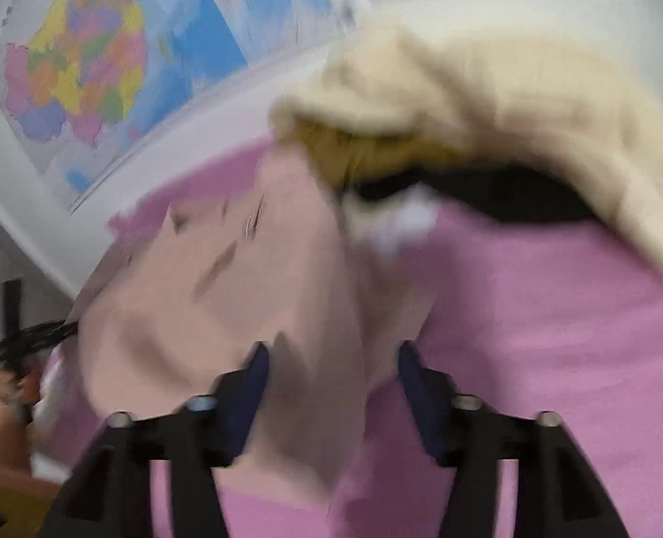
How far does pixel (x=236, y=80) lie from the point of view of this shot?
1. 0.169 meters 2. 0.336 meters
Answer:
2. 0.336 meters
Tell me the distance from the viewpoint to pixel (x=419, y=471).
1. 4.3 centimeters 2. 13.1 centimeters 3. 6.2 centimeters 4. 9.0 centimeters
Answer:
2. 13.1 centimeters
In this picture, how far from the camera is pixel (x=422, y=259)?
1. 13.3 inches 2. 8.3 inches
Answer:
2. 8.3 inches
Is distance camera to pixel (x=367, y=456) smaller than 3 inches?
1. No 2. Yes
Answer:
1. No
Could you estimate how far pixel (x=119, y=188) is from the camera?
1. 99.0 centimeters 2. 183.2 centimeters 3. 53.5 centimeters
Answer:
3. 53.5 centimeters
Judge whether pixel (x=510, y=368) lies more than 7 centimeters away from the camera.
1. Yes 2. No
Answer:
1. Yes
